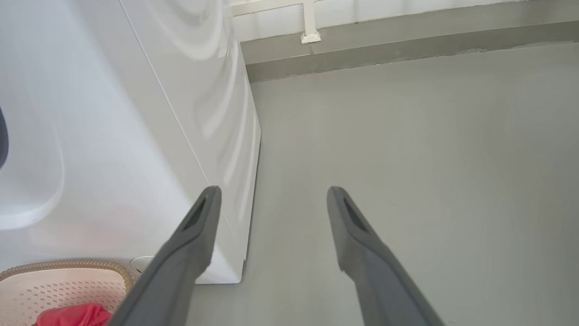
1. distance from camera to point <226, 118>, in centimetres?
47 centimetres
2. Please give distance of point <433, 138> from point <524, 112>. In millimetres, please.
264 millimetres
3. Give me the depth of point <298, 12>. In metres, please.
1.10 metres
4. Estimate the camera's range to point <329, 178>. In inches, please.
26 inches
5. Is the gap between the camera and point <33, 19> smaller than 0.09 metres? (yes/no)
no
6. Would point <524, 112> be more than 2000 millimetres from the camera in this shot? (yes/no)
no
